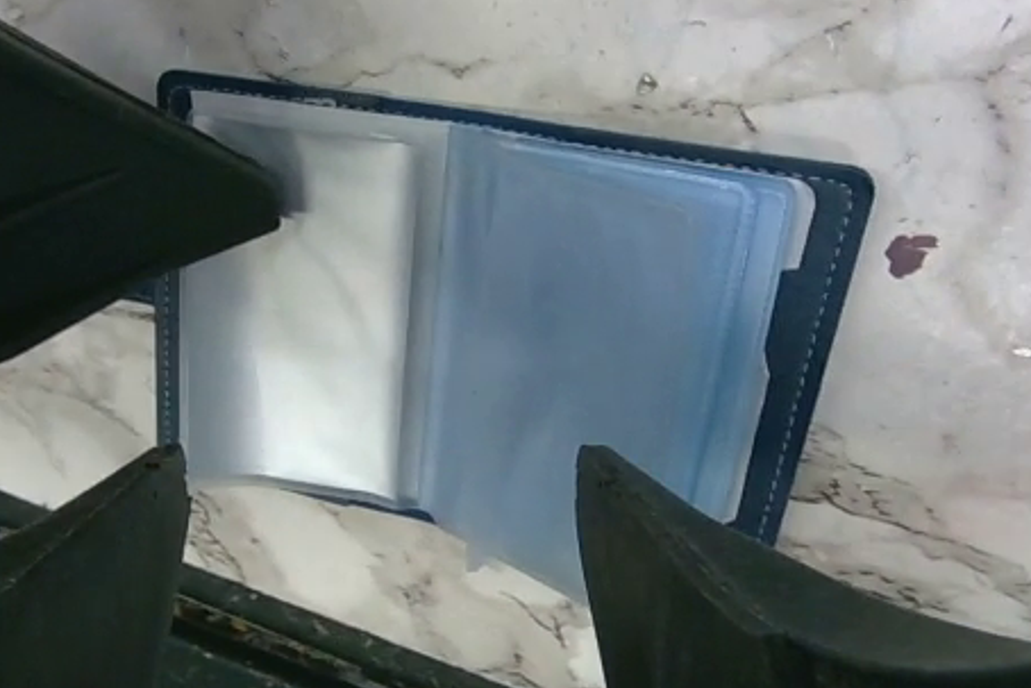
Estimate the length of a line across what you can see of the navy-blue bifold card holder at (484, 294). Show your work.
Physical span ≈ 16.1 cm
Edge pixels: (155, 297), (815, 397)
Span in the image = √((815 - 155)² + (397 - 297)²) = 668 px
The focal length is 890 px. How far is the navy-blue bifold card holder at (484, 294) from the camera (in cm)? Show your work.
Distance = focal length × physical span / span in the image = 890 × 16.1 / 668 = 21.5 cm
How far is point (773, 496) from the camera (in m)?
0.196
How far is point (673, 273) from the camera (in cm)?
18.2
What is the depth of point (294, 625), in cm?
26.9
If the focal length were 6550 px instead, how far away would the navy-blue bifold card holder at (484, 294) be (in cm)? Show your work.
Distance = focal length × physical span / span in the image = 6550 × 16.1 / 668 = 157.9 cm
